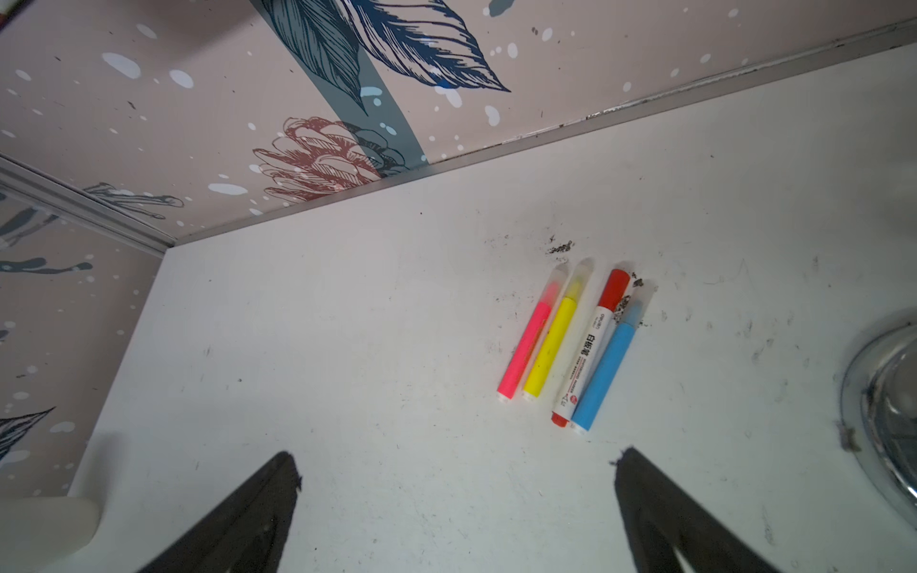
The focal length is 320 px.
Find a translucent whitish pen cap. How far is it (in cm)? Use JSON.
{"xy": [584, 269], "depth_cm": 32.8}
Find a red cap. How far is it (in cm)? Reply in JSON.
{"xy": [616, 285], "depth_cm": 30.2}
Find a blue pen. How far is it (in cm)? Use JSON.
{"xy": [593, 395], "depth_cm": 27.7}
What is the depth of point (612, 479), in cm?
26.2
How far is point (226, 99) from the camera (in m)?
0.42
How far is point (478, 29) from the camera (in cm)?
34.7
